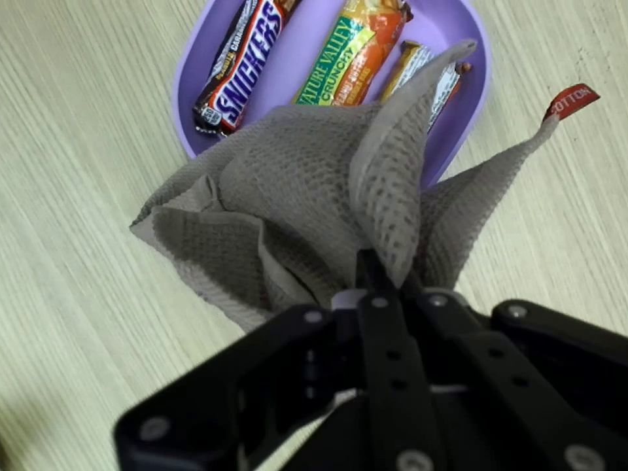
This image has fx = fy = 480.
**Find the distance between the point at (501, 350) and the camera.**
9.8 cm

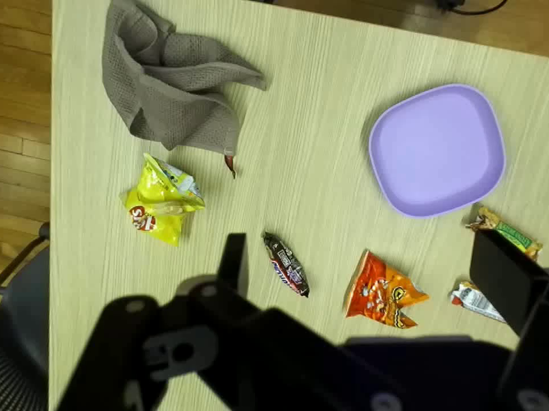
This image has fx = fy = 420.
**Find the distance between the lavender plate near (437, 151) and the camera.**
63.2 cm

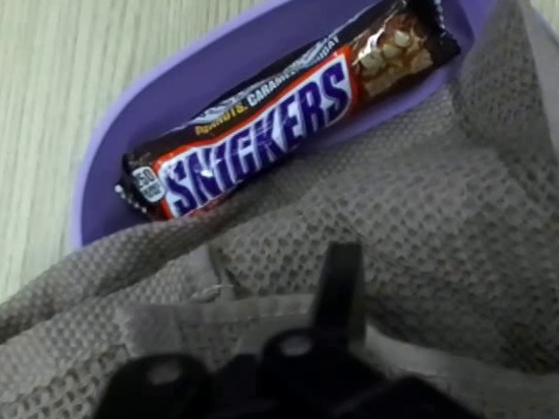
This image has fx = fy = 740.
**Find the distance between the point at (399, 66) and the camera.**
24.7 cm

